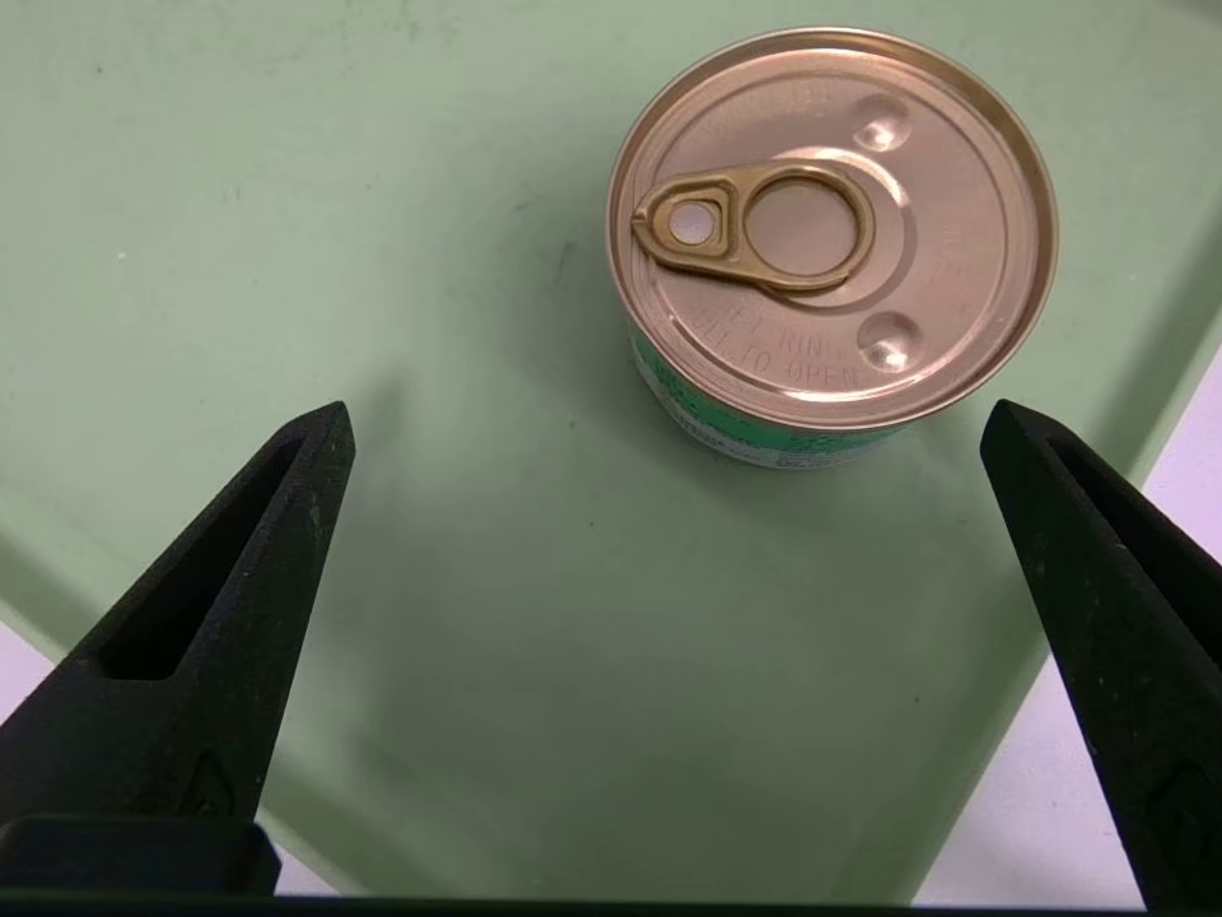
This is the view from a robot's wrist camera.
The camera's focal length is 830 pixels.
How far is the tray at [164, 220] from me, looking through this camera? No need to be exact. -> About 17 cm
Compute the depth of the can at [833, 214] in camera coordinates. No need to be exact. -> About 13 cm
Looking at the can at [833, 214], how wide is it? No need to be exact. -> About 7 cm
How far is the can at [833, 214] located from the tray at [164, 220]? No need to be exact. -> About 14 cm
